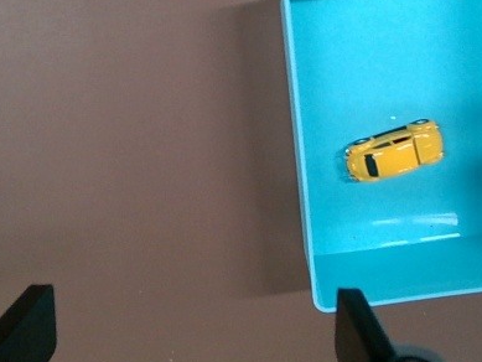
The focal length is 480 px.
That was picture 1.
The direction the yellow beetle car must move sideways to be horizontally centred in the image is left.
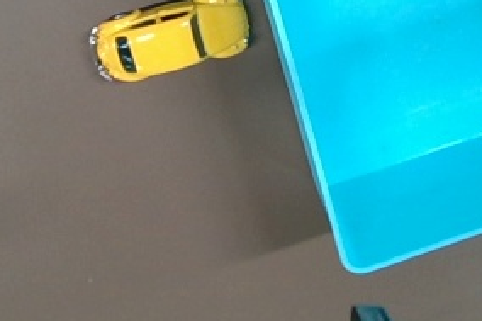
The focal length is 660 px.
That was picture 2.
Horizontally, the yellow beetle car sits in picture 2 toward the left.
